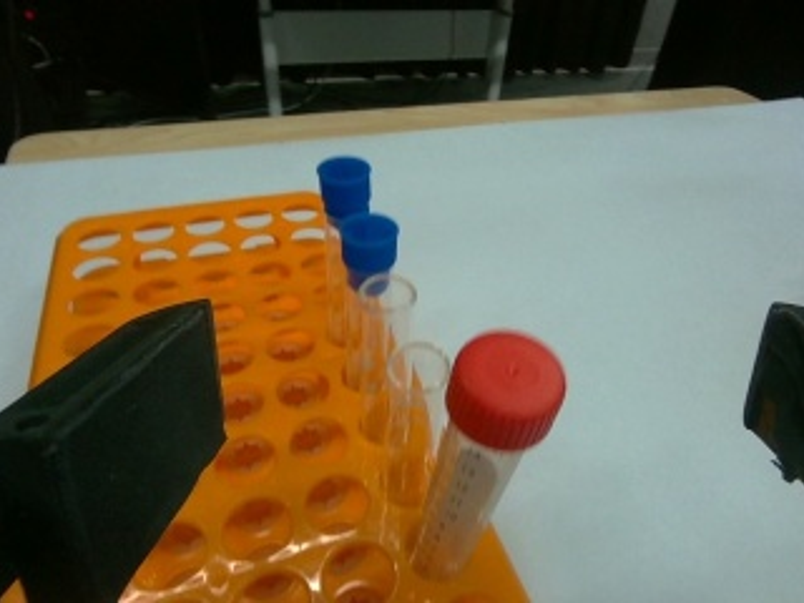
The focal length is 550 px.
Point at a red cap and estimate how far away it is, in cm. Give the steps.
Location: (508, 375)
Edge pixels: (448, 390), (564, 390)
Size in pixels = 564 - 448 = 116 px
Real size ~ 2.1 cm
Distance from the camera = focal length * real size / size in pixels = 550 * 2.1 / 116 = 10.0 cm
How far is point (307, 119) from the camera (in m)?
0.518
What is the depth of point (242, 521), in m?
0.156
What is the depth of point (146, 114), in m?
1.766
